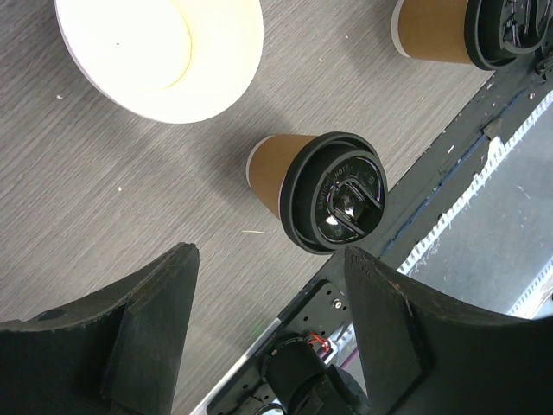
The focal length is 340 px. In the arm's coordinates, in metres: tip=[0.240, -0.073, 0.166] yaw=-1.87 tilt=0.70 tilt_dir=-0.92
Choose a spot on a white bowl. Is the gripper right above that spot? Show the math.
White bowl: pixel (175, 60)
Spot straight below the gripper: (187, 177)
Offset right in the picture ≈ -0.007 m
Offset up in the picture ≈ 0.087 m
Picture right, in the arm's axes = (cos(yaw), sin(yaw)) = (cos(-1.87), sin(-1.87)) = (-0.295, -0.956)
Picture up, in the arm's axes = (-sin(yaw), cos(yaw)) = (0.956, -0.295)
Move = offset right · picture right + offset up · picture up = -0.007 · (-0.295, -0.956) + 0.087 · (0.956, -0.295) = (0.085, -0.019) m
Target = tip + move = (0.240, -0.073) + (0.085, -0.019) = (0.325, -0.092) m
Distance to move = √(0.085² + (-0.019)²) = 0.087 m
Lined up (within 0.02 m)? 0.087 ≥ 0.02, so no
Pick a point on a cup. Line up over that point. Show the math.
Cup: pixel (321, 183)
Spot straight below the gripper: (187, 177)
Offset right in the picture ≈ 0.061 m
Offset up in the picture ≈ 0.012 m
Picture right, in the arm's axes = (cos(yaw), sin(yaw)) = (cos(-1.87), sin(-1.87)) = (-0.295, -0.956)
Picture up, in the arm's axes = (-sin(yaw), cos(yaw)) = (0.956, -0.295)
Move = offset right · picture right + offset up · picture up = 0.061 · (-0.295, -0.956) + 0.012 · (0.956, -0.295) = (-0.007, -0.062) m
Target = tip + move = (0.240, -0.073) + (-0.007, -0.062) = (0.233, -0.135) m
Distance to move = √((-0.007)² + (-0.062)²) = 0.062 m
Already lined up (within 0.02 m)? 0.062 ≥ 0.02, so no
